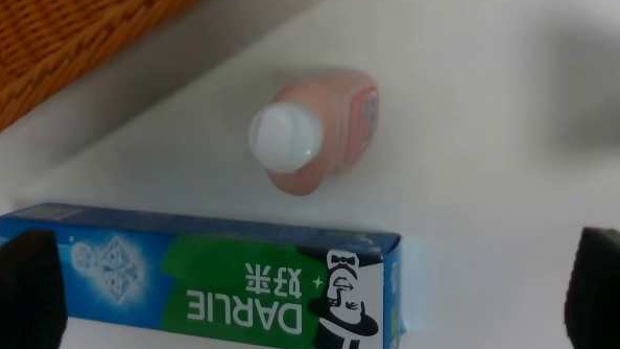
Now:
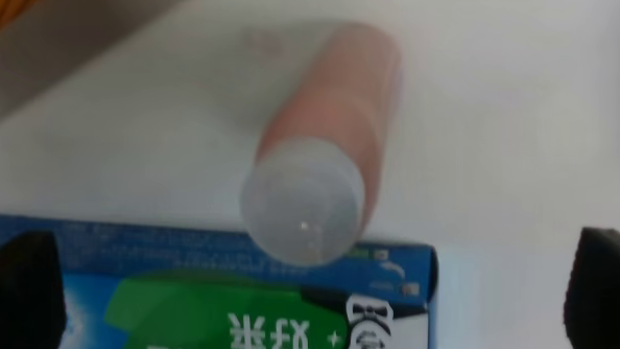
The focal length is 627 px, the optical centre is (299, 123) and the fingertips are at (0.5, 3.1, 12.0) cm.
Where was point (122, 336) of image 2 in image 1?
[170, 282]
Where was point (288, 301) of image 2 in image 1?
[287, 253]
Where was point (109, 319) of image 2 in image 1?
[162, 268]
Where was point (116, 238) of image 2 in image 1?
[174, 219]
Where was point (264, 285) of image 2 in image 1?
[272, 243]
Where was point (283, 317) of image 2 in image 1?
[283, 266]
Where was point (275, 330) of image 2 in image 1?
[277, 276]
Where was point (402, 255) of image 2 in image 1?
[375, 236]
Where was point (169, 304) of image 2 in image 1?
[206, 256]
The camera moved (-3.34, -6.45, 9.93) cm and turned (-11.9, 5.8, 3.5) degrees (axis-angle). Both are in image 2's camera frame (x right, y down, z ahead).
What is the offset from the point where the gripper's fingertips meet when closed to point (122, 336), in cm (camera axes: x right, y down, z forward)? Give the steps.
Same point in image 1: (170, 282)
Lens distortion: small
With the camera's turn undone = (170, 282) rotated by (11.9, -5.8, -3.5) degrees = (113, 160)
Shift in y = 160 - 336 = -176 px
Pixels from centre = 160 - 123 = 37 px
Depth = (focal length * move down - pixels from centre * move ahead) / shift = (627 * (-6.45) - 37 * 9.93) / (-176) = (-4044.15 - 367.41) / (-176) = -4411.56 / (-176) = 25.1 cm
Right of the camera = (x - centre x) * depth / focal length = (122 - 299) * 25.1 / 627 = -7.1 cm
Down from the camera = (y - centre y) * depth / focal length = (336 - 123) * 25.1 / 627 = 8.5 cm
From the fingertips = (right, down, depth) - fingertips = (-7.1, 8.5, 25.1) - (0.5, 3.1, 12.0) = (-7.6, 5.4, 13.1) cm
Is that point where the fingertips would close? no
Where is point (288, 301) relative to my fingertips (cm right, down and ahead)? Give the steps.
Same point in image 1: (287, 253)
Lens distortion: small
With the camera's turn undone = (287, 253) rotated by (11.9, -5.8, -3.5) degrees = (228, 124)
Shift in y = 124 - 301 = -177 px
Pixels from centre = 124 - 123 = 1 px
Depth = (focal length * move down - pixels from centre * move ahead) / shift = (627 * (-6.45) - 1 * 9.93) / (-177) = (-4044.15 - 9.93) / (-177) = -4054.08 / (-177) = 22.9 cm
Right of the camera = (x - centre x) * depth / focal length = (288 - 299) * 22.9 / 627 = -0.4 cm
Down from the camera = (y - centre y) * depth / focal length = (301 - 123) * 22.9 / 627 = 6.5 cm
From the fingertips = (right, down, depth) - fingertips = (-0.4, 6.5, 22.9) - (0.5, 3.1, 12.0) = (-0.9, 3.4, 10.9) cm
Is that point where the fingertips would close? no
